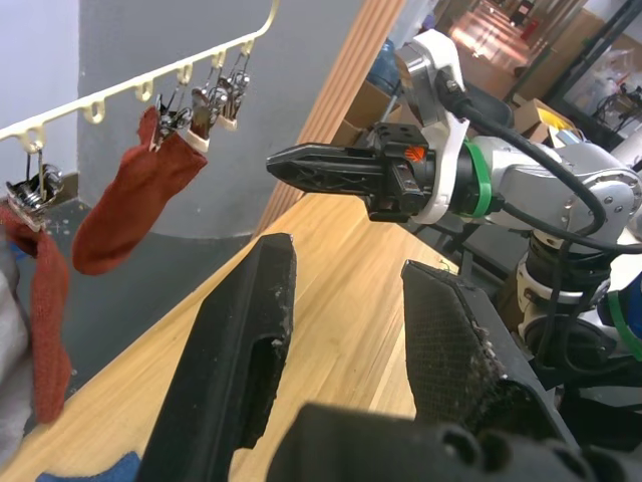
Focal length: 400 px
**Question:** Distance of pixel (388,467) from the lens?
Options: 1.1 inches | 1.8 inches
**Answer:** 1.8 inches

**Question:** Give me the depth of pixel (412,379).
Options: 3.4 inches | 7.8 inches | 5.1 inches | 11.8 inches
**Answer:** 3.4 inches

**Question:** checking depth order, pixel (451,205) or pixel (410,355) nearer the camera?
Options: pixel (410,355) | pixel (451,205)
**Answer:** pixel (410,355)

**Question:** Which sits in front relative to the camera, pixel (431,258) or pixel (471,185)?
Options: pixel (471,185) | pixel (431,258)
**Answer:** pixel (471,185)

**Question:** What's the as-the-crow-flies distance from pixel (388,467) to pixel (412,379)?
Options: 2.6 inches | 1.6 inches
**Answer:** 1.6 inches

